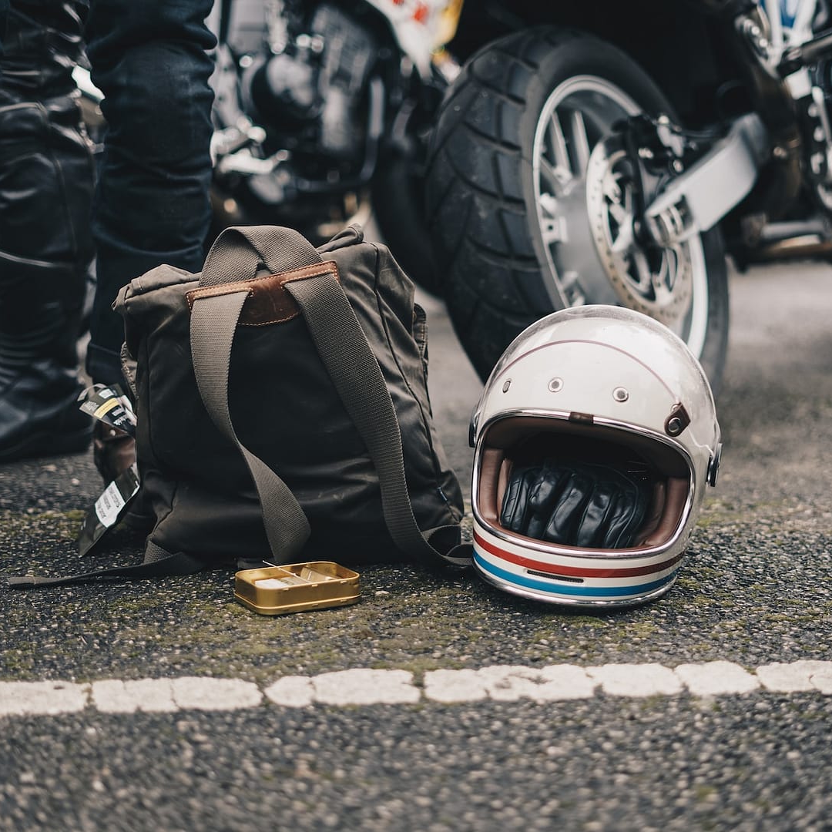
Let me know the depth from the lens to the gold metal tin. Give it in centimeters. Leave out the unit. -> 158
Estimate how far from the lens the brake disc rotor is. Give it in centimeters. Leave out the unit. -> 218
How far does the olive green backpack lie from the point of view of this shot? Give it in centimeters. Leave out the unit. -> 165
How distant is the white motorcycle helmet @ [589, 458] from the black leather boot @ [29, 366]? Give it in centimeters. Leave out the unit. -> 83
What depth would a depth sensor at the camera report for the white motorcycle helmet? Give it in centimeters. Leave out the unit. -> 172
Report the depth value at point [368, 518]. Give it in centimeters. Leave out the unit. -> 167
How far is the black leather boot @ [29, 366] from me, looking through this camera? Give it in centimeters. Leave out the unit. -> 216
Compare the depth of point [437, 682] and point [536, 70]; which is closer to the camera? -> point [437, 682]
